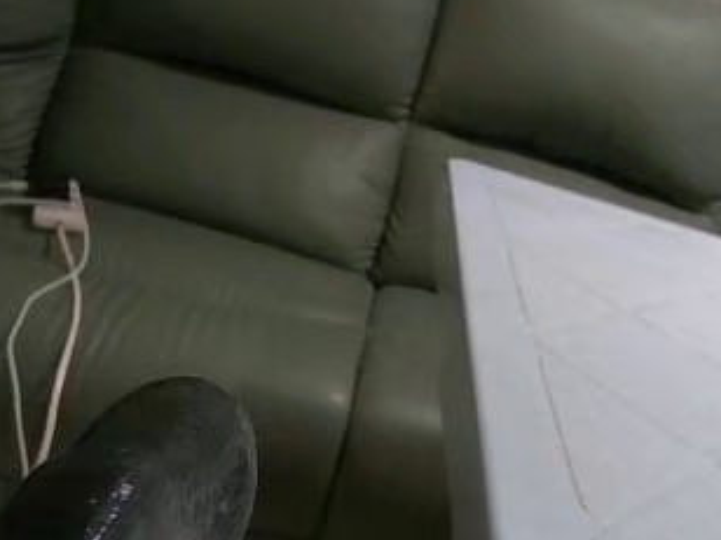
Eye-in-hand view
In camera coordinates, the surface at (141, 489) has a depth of 0.076m.
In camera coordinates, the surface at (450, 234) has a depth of 0.615m.
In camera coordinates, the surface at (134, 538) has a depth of 0.072m.
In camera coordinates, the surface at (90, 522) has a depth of 0.070m.
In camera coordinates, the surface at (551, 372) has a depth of 0.420m.
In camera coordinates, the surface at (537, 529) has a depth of 0.288m.
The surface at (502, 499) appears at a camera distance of 0.301m.
